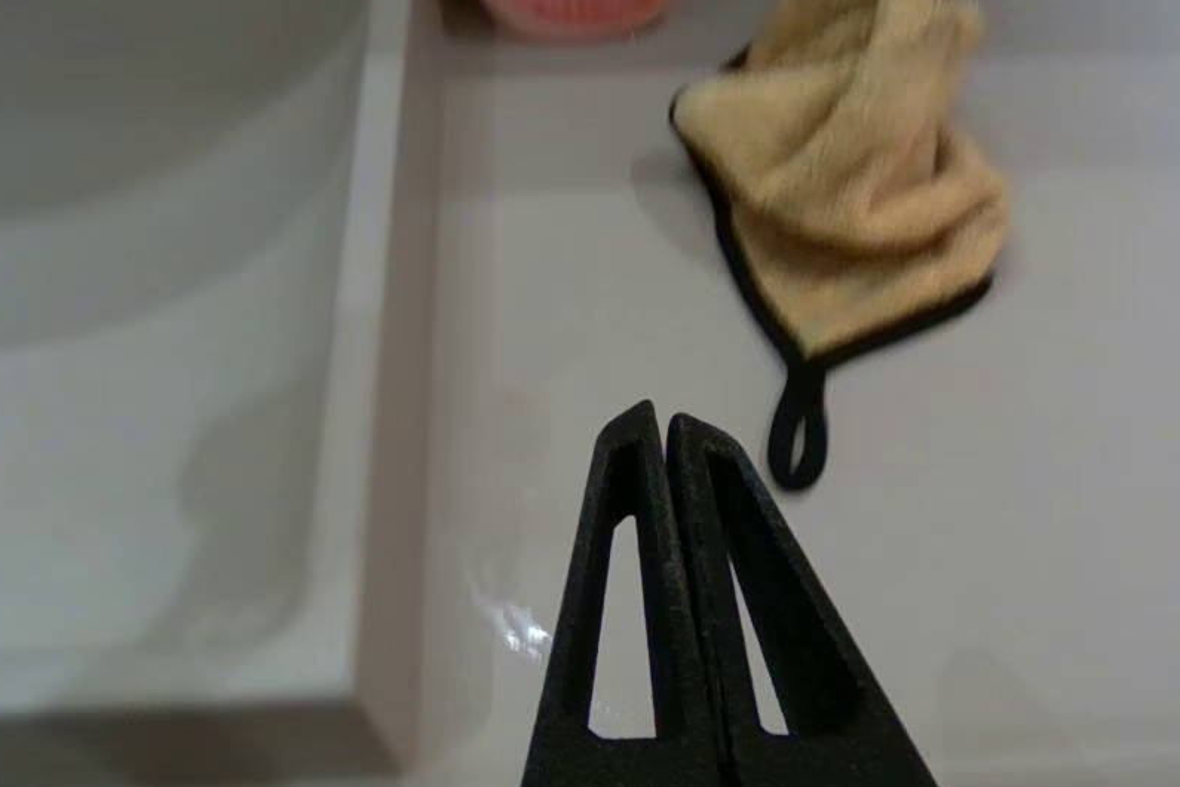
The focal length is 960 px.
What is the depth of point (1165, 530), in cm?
30.2
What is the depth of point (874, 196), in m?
0.325
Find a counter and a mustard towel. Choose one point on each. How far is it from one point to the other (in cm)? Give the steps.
Counter: pixel (1133, 536), depth ≈ 30.2 cm
Mustard towel: pixel (849, 177), depth ≈ 31.9 cm
Difference across the image ≈ 14.7 cm
Depth difference = 31.9 - 30.2 = 1.7 cm
Total distance = √(difference across the image² + depth difference²) = √(14.7² + 1.7²) = 14.8 cm
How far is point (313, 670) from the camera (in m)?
0.227
